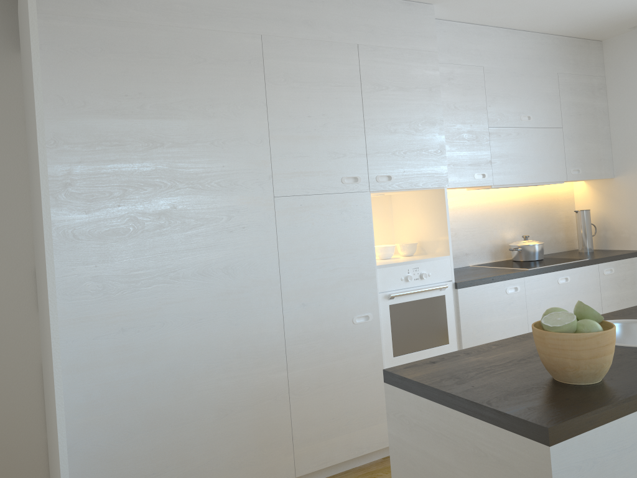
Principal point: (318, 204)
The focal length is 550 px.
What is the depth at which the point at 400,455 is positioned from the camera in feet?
5.37

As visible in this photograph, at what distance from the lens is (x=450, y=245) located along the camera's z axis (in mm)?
3448

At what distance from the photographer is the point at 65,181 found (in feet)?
7.84

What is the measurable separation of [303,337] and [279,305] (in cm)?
22

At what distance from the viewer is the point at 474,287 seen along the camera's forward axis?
11.5 ft

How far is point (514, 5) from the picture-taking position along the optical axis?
360 centimetres

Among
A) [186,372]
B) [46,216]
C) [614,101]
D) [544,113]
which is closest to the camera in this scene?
[46,216]

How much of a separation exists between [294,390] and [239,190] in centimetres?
108

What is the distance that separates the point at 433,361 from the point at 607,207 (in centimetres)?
362

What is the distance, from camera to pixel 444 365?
1.68 meters

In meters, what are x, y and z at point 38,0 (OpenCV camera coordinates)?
(-1.21, -0.88, 2.38)

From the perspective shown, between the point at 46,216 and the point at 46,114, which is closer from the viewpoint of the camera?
the point at 46,216

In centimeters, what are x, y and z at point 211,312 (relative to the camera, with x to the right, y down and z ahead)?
(-52, 52, 267)

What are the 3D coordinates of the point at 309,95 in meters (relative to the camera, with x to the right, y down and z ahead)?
(-0.05, -0.59, 3.00)

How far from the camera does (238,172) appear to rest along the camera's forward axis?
278 centimetres

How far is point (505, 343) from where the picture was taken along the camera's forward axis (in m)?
1.88

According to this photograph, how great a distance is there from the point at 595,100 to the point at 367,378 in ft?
10.1

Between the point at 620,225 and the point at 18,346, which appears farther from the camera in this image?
the point at 620,225

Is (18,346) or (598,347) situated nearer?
(598,347)

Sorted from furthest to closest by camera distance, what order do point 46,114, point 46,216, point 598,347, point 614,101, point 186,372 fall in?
point 614,101, point 186,372, point 46,114, point 46,216, point 598,347

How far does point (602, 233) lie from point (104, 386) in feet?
13.5

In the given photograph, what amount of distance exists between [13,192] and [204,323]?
121cm

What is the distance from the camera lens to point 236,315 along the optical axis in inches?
107
